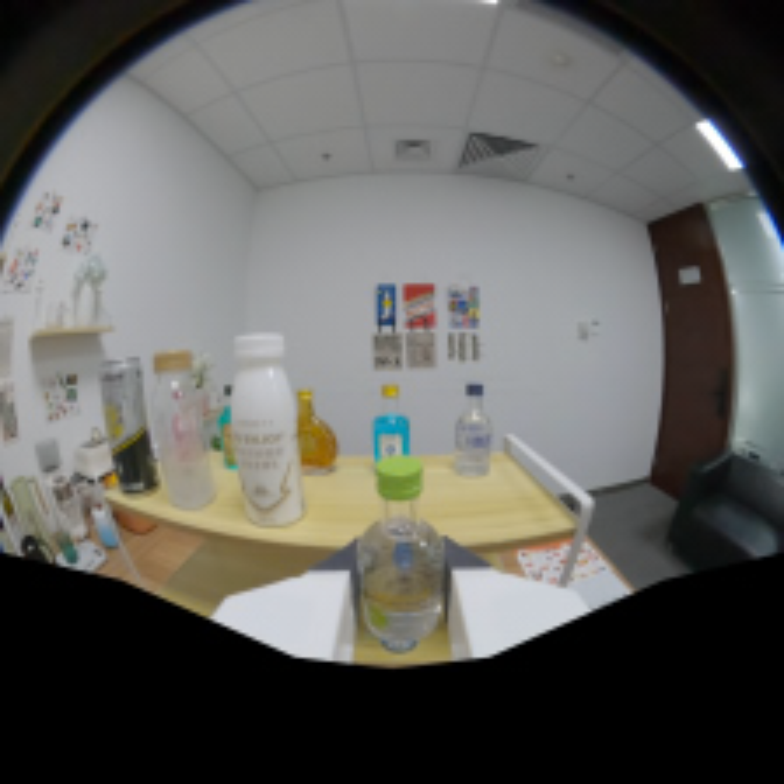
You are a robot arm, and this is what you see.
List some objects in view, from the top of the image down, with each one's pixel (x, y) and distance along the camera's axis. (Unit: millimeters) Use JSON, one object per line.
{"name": "colorful poster", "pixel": [386, 292], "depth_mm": 1949}
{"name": "colorful poster", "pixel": [418, 299], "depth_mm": 1952}
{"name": "colorful poster", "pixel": [463, 302], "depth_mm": 1948}
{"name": "colorful poster", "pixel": [386, 344], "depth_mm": 1992}
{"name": "white bottle", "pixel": [264, 407], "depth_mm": 200}
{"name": "blue liquid bottle", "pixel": [390, 425], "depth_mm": 306}
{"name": "clear bottle with blue cap", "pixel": [474, 432], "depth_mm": 301}
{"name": "clear bottle with tan cap", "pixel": [187, 474], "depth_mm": 215}

